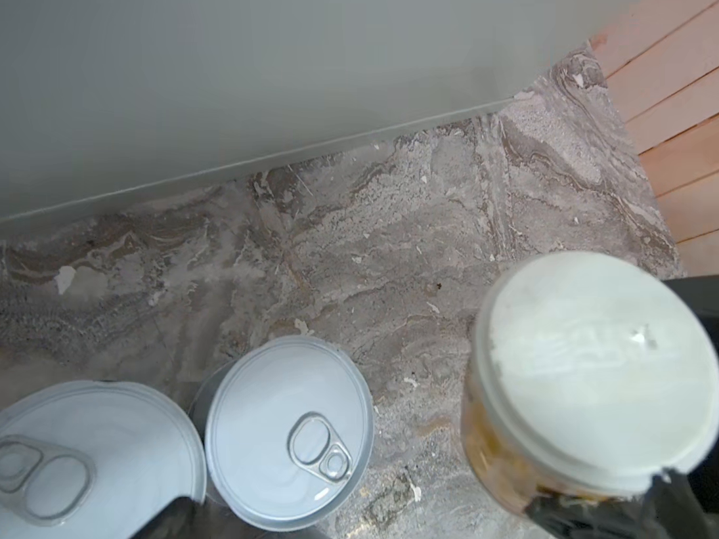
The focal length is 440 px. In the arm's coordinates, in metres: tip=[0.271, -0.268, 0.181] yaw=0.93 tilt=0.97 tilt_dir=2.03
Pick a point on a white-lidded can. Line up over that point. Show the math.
White-lidded can: at (287, 434)
Spot straight below the gripper: (260, 482)
Error right in the picture ≈ 0.010 m
Error up in the picture ≈ 0.017 m
Picture right, in the arm's axes = (cos(yaw), sin(yaw)) = (cos(0.93), sin(0.93)) = (0.598, 0.802)
Picture up, in the arm's axes = (-sin(yaw), cos(yaw)) = (-0.802, 0.598)
Move = error right · picture right + error up · picture up = 0.010 · (0.598, 0.802) + 0.017 · (-0.802, 0.598) = (-0.008, 0.018) m
New position = tip + move = (0.271, -0.268) + (-0.008, 0.018) = (0.263, -0.250) m
Length of the move = √((-0.008)² + 0.018²) = 0.01970 m
Lined up before moving (within 0.02 m)? 0.01970 < 0.02, so yes
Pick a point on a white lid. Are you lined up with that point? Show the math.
White lid: at (593, 350)
Spot straight below the gripper: (260, 482)
Error right in the picture ≈ 0.049 m
Error up in the picture ≈ 0.036 m
Picture right, in the arm's axes = (cos(yaw), sin(yaw)) = (cos(0.93), sin(0.93)) = (0.598, 0.802)
Picture up, in the arm's axes = (-sin(yaw), cos(yaw)) = (-0.802, 0.598)
Move = error right · picture right + error up · picture up = 0.049 · (0.598, 0.802) + 0.036 · (-0.802, 0.598) = (0.000, 0.061) m
New position = tip + move = (0.271, -0.268) + (0.000, 0.061) = (0.271, -0.207) m
Length of the move = √(0.000² + 0.061²) = 0.061 m
Lined up (within 0.02 m)? 0.061 ≥ 0.02, so no
